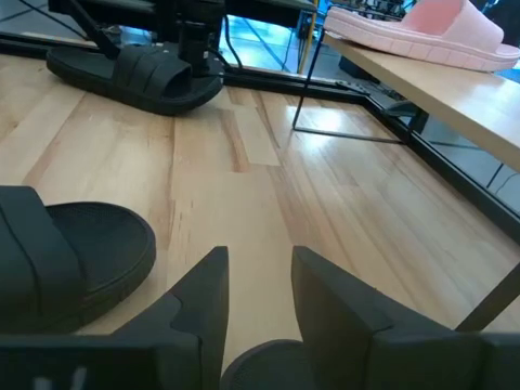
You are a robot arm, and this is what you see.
Which way, right or left in the camera's view, would the pink slide seen at (442, 41) move if kicked on the side turned toward the black slide seen at (145, 80)? right
If the pink slide seen at (442, 41) were shoved straight away from the black slide seen at (145, 80), which way would it slide in the camera's view, right or left? right
